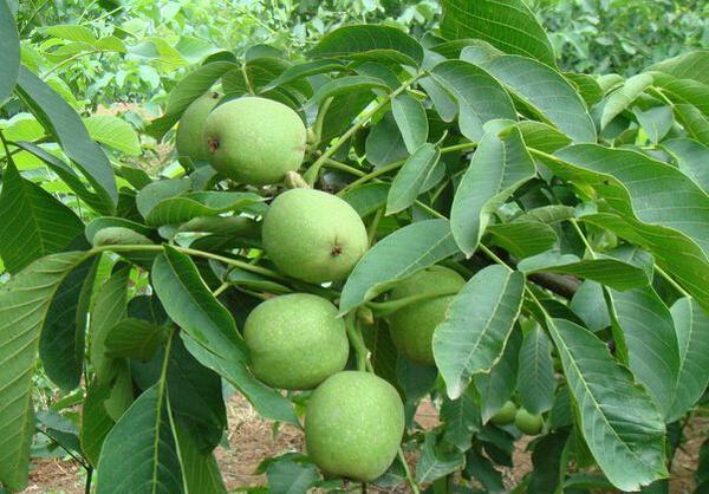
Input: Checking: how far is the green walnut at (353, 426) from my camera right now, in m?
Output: 0.593 m
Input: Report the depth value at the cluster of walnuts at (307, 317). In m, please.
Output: 0.604 m
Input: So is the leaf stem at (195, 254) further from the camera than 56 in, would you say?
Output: No
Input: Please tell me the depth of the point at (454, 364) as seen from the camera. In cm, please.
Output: 56.2 cm
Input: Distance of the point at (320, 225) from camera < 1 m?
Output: Yes
